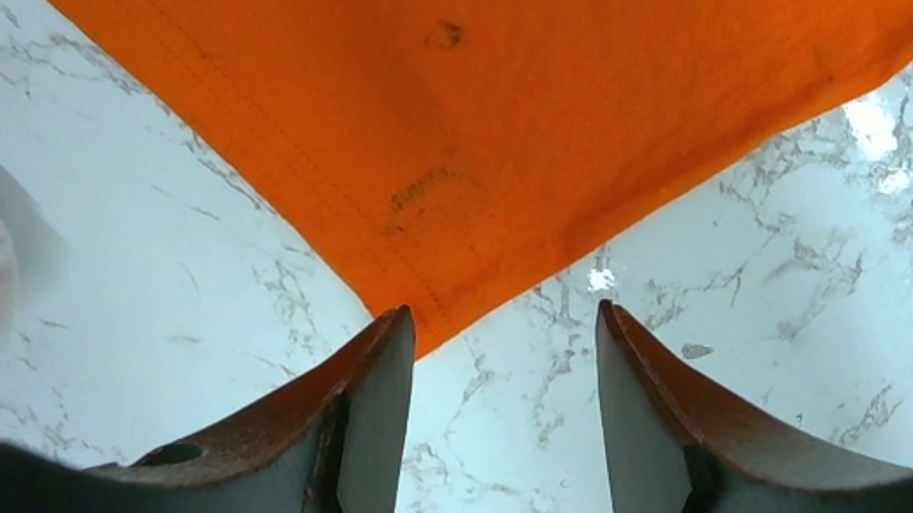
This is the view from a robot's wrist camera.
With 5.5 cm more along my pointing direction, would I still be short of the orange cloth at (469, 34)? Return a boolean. true
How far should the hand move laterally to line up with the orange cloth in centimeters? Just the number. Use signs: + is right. -0.9
